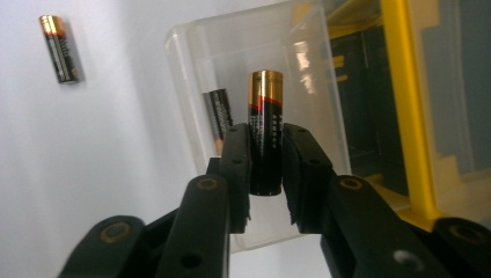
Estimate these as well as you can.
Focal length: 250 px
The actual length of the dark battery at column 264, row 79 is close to 5.0 cm.
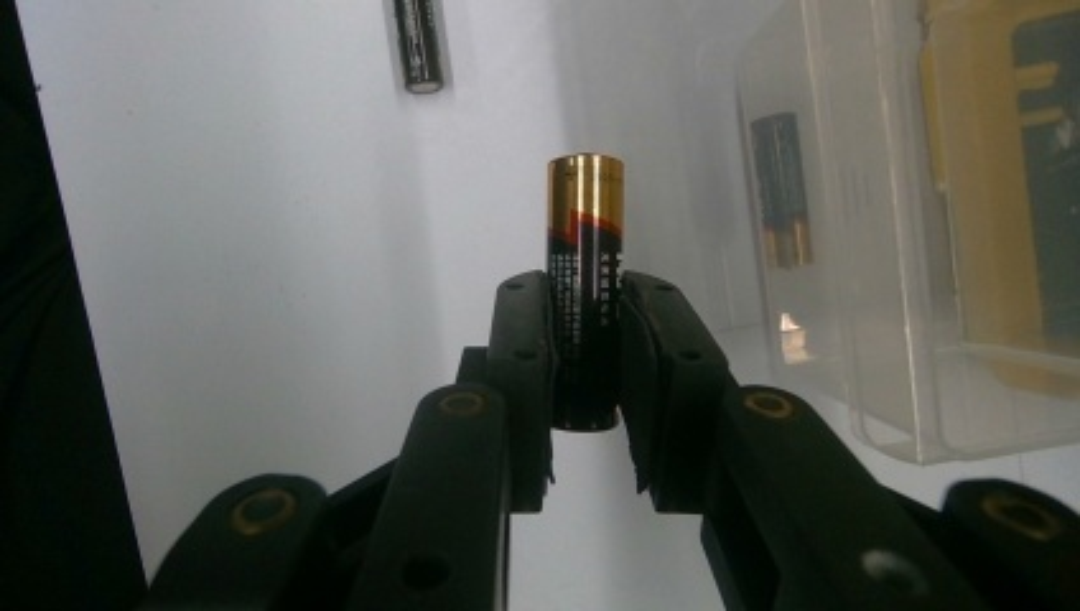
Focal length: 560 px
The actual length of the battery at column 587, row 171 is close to 4.9 cm.
